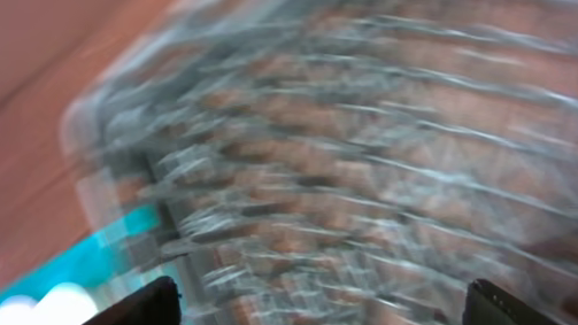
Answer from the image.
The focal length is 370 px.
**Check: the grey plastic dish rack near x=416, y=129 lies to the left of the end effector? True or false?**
false

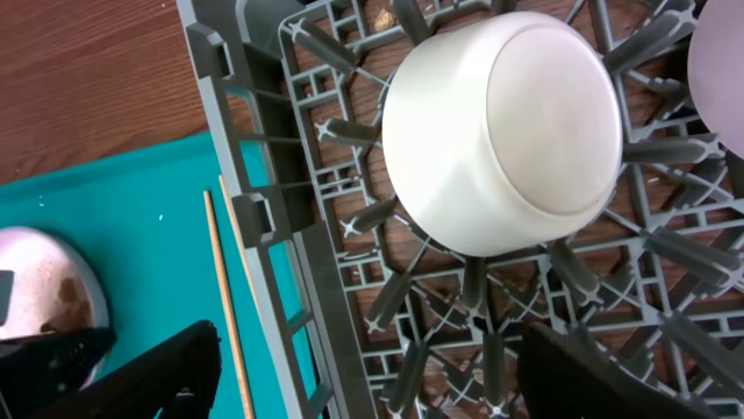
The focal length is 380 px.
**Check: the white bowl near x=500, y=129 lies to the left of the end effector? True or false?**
false

